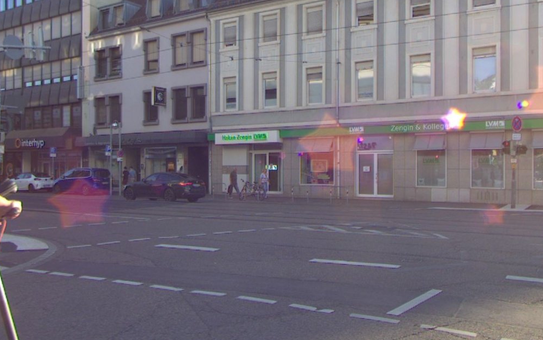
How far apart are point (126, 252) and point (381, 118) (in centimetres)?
2059

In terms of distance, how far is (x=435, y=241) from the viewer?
10.6m

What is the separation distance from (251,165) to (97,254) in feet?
76.8

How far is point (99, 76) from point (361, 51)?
2042 cm

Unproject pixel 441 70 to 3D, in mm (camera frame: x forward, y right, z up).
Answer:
(26514, 8132, 4592)

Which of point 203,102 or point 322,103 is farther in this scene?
point 203,102

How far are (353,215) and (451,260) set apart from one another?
772 centimetres

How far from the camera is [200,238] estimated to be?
11.2m

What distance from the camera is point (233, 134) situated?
31898mm

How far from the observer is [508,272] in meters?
7.71

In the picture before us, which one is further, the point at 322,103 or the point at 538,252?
the point at 322,103

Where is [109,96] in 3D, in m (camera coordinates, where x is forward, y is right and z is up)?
(38.70, -11.92, 5.19)

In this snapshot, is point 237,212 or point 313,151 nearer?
point 237,212

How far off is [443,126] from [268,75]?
10.6m

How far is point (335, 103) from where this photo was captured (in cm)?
2934

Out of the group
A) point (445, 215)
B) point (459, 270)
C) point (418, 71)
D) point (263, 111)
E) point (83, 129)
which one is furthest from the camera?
point (83, 129)

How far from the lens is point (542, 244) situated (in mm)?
10625

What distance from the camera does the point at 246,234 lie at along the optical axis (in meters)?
11.8

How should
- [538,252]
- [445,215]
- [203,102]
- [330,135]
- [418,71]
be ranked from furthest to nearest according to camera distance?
[203,102], [330,135], [418,71], [445,215], [538,252]

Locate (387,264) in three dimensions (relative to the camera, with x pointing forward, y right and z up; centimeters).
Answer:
(820, 172, -136)

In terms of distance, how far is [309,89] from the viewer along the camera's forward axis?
30556mm

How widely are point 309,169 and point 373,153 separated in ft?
13.9

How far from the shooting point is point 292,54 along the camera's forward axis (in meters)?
30.7
